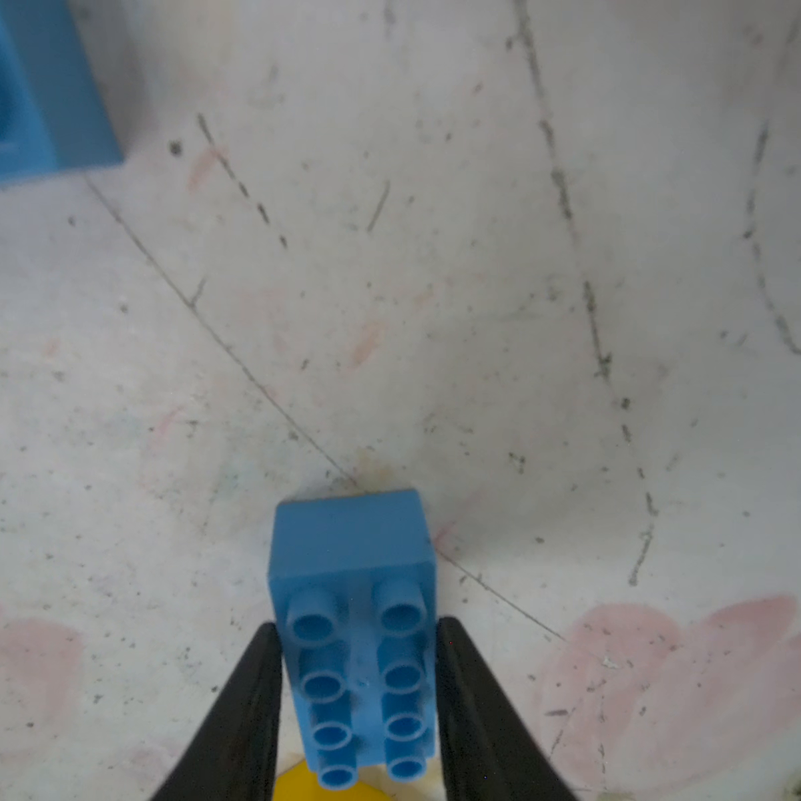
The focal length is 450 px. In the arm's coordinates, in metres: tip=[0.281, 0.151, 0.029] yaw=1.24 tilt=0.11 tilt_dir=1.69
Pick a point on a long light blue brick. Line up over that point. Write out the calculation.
Long light blue brick: at (350, 542)
Where the gripper would land: (356, 649)
Gap right in the image: about -0.001 m
Gap up in the image: about 0.024 m
Image right, in the arm's axes = (cos(yaw), sin(yaw)) = (cos(1.24), sin(1.24)) = (0.325, 0.946)
Image up, in the arm's axes = (-sin(yaw), cos(yaw)) = (-0.946, 0.325)
Move = gap right * image right + gap up * image up = -0.001 * (0.325, 0.946) + 0.024 * (-0.946, 0.325) = (-0.023, 0.007) m
Target = tip + move = (0.281, 0.151) + (-0.023, 0.007) = (0.258, 0.158) m
Length of the move = sqrt((-0.023)^2 + 0.007^2) = 0.024 m
Lined up already (within 0.02 m)? 0.024 >= 0.02, so no
